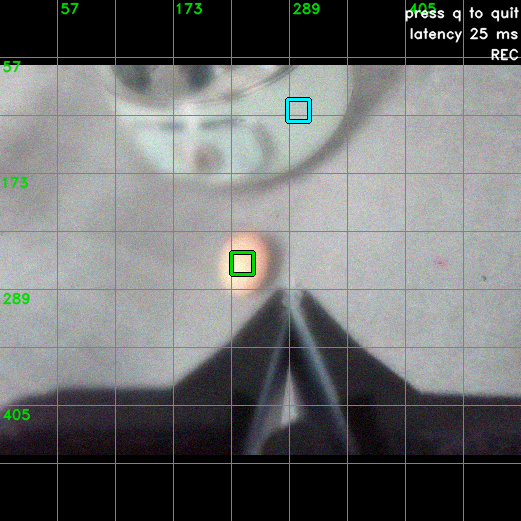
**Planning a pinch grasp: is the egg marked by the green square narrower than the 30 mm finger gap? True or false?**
false

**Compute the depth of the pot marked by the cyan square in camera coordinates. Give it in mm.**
417 mm

